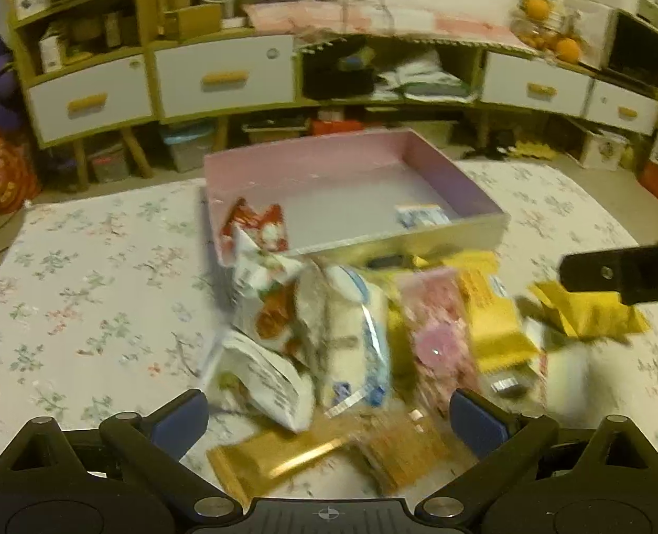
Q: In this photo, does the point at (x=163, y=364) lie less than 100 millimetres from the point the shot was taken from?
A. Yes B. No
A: B. No
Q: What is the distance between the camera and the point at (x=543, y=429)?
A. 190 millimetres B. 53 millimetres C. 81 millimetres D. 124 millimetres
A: C. 81 millimetres
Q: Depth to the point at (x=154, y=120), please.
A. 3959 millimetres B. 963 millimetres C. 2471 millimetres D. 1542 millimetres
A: B. 963 millimetres
